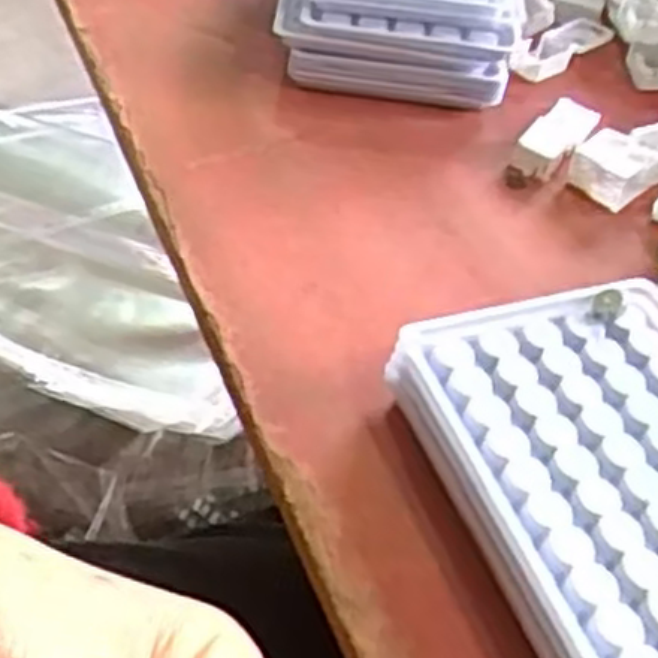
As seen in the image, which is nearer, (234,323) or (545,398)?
(545,398)

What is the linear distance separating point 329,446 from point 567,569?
0.265ft

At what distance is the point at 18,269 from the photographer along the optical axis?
84.1 cm

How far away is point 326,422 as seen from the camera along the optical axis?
0.339 m

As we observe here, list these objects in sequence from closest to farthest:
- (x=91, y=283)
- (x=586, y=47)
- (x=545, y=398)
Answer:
(x=545, y=398)
(x=586, y=47)
(x=91, y=283)

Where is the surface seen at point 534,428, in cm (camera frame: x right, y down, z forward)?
(6.0, 2.9, 31.9)

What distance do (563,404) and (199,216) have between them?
0.153 meters

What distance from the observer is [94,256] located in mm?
835

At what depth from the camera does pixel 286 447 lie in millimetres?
332

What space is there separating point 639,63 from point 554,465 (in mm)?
258

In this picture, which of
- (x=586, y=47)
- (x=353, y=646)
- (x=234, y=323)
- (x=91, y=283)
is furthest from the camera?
(x=91, y=283)

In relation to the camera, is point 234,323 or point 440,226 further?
point 440,226

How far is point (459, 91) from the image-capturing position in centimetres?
45.5

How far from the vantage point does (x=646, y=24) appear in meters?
0.493

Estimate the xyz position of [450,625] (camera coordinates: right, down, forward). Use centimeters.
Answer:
(3.3, 8.2, 30.4)

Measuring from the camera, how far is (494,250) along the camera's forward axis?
0.412 meters

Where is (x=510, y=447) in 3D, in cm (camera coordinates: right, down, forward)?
(5.2, 3.4, 31.2)

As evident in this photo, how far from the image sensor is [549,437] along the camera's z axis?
317 mm

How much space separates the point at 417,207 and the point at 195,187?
0.089 meters

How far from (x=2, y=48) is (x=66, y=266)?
0.598 m

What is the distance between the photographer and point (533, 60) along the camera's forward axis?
0.485m

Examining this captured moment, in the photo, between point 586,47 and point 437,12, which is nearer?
point 437,12

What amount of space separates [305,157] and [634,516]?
0.198 meters
